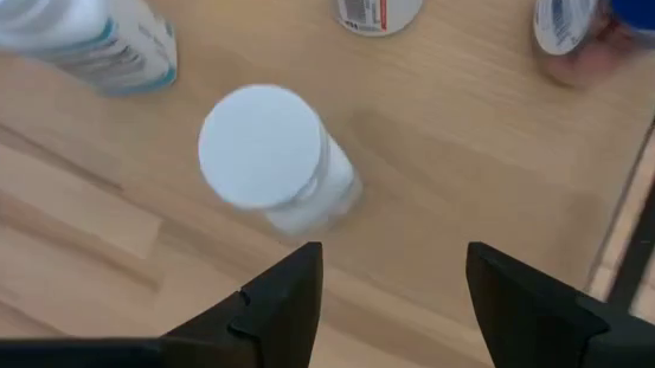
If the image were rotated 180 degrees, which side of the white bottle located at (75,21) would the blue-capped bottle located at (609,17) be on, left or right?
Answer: left
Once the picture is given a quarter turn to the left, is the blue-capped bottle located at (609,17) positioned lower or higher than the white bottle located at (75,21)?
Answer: higher
